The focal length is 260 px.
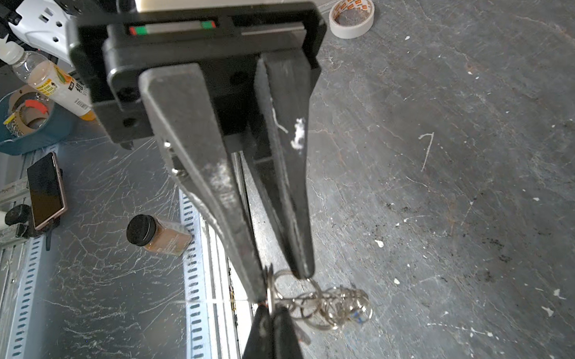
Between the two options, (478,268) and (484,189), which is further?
(484,189)

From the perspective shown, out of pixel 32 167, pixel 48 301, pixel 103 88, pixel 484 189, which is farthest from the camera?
pixel 32 167

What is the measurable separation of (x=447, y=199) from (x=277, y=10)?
396mm

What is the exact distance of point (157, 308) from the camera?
0.443m

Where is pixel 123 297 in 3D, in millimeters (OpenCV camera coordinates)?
(-295, 196, 463)

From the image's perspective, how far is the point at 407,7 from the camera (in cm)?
54.3

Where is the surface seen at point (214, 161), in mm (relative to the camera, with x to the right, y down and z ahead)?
(-27, -6, 93)

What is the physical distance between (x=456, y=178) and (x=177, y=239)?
451 mm

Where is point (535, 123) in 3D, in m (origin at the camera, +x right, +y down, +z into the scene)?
(0.374, -0.081, 0.414)

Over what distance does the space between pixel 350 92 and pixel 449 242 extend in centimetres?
28.8

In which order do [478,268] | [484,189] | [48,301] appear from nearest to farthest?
[478,268] → [484,189] → [48,301]

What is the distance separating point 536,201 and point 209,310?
1.644ft

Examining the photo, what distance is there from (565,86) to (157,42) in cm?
58.6

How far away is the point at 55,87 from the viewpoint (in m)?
0.538

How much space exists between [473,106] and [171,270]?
1.891 feet

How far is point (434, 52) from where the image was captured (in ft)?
1.618

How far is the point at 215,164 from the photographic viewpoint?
3.67 inches

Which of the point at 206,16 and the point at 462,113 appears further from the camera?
the point at 462,113

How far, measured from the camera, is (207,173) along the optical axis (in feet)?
0.305

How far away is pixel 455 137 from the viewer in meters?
0.433

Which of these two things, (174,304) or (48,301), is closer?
(174,304)

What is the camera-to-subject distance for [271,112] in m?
0.101

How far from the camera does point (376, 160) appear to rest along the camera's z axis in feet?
1.472
